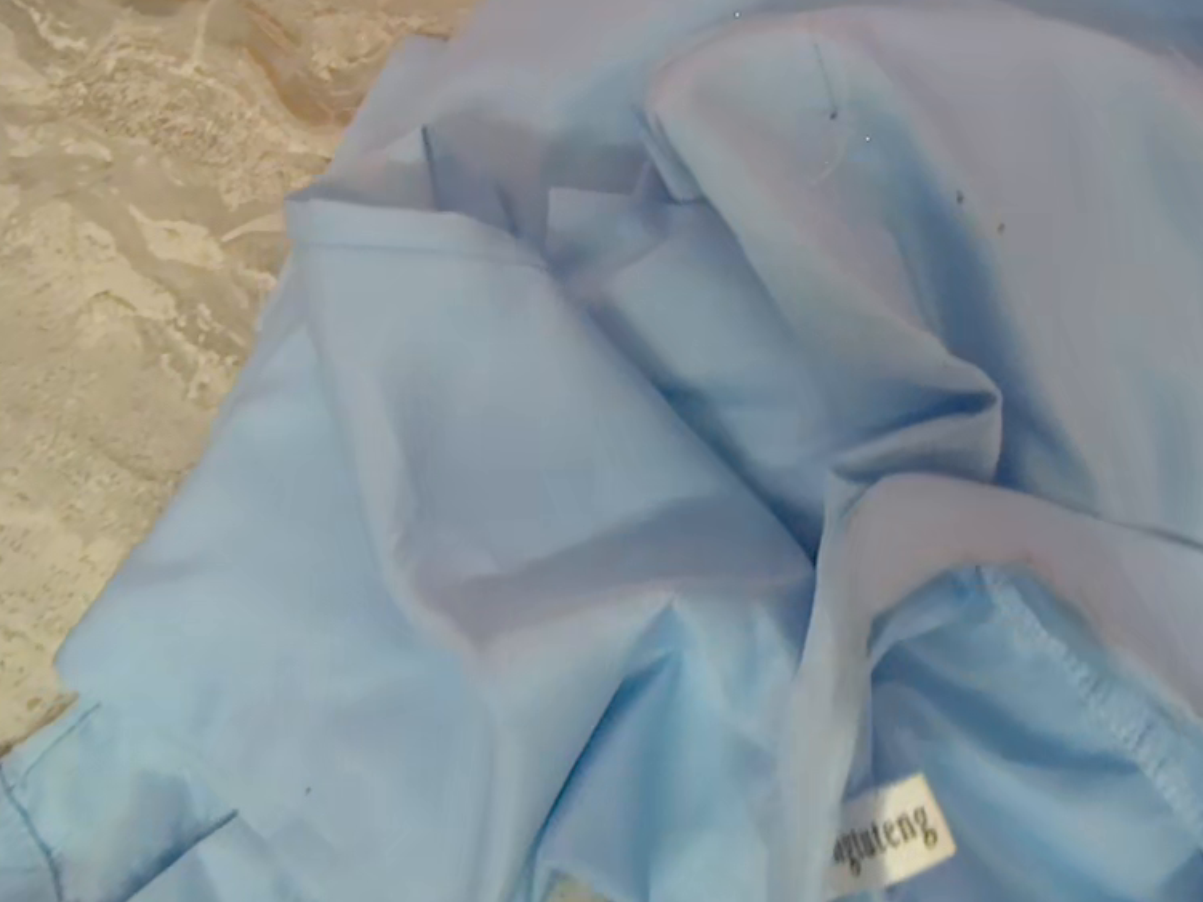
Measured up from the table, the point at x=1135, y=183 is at 0.092 m.
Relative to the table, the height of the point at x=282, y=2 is 0.000 m.
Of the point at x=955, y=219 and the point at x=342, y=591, the point at x=955, y=219 is higher.
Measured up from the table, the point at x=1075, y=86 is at 0.094 m.
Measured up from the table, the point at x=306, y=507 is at 0.046 m.
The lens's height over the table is 0.290 m.
